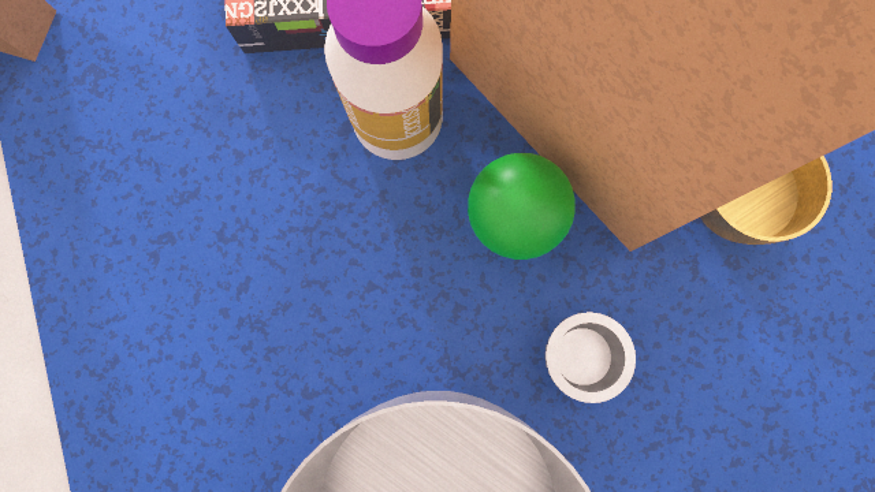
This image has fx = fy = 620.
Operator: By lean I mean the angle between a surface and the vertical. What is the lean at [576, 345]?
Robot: 90 degrees
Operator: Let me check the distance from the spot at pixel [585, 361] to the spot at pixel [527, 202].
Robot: 3.2 in
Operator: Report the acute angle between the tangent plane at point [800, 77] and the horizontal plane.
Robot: 90 degrees
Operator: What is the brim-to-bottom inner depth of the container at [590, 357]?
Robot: 0.6 in
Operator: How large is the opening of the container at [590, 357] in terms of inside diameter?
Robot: 1.1 in
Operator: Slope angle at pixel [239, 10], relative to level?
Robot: 0 degrees
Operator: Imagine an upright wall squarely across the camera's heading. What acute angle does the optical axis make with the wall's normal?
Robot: 81 degrees
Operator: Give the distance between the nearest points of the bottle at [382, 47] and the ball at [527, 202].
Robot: 1.2 in
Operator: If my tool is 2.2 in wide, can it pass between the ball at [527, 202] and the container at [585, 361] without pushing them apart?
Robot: nope
